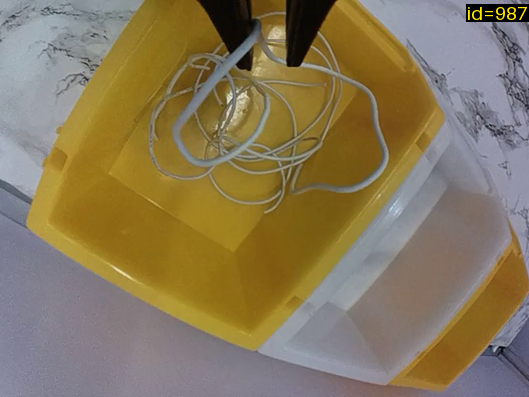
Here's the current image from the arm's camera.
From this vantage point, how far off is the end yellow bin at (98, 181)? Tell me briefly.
0.138 meters.
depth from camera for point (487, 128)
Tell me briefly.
It's roughly 0.211 meters from the lens.
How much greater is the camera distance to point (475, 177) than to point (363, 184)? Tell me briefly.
Point (475, 177) sits 0.050 meters further back.
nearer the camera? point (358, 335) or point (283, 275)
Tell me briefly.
Should be point (283, 275).
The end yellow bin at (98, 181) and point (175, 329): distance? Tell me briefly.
Around 0.108 meters, point to point.
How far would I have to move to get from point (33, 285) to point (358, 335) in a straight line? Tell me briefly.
roughly 0.233 meters
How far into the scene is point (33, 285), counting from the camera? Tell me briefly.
Somewhere near 0.128 meters.
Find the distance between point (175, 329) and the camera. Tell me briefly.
Point (175, 329) sits about 0.173 meters away.
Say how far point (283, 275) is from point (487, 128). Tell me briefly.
That's roughly 0.239 meters.
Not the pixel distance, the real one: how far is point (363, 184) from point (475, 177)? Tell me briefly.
Around 0.118 meters, point to point.
